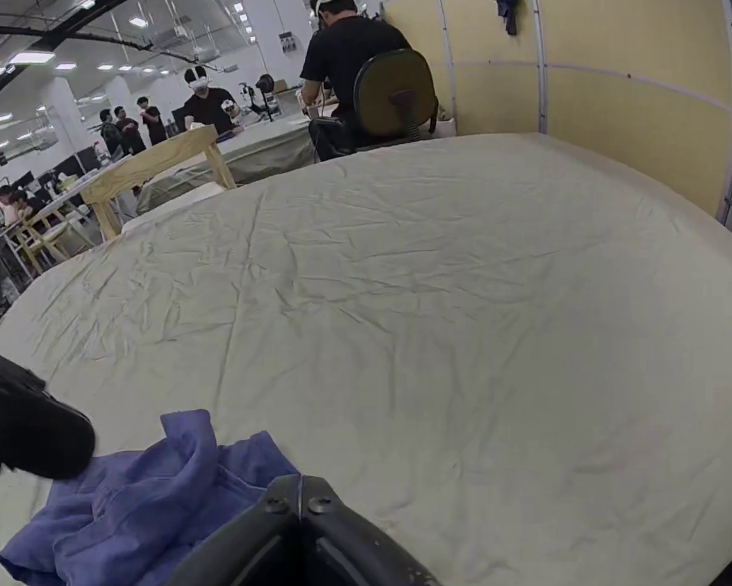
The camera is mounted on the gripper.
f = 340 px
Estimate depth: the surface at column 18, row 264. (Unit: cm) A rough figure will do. 229 cm or so.
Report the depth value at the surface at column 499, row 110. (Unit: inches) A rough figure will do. The surface at column 499, row 110 sits about 67 in away.
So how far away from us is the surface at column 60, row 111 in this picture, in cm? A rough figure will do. Looks like 454 cm.
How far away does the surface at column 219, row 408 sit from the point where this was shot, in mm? Around 305 mm.
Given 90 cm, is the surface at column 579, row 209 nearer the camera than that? yes
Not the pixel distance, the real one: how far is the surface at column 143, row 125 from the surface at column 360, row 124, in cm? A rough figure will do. 571 cm or so.
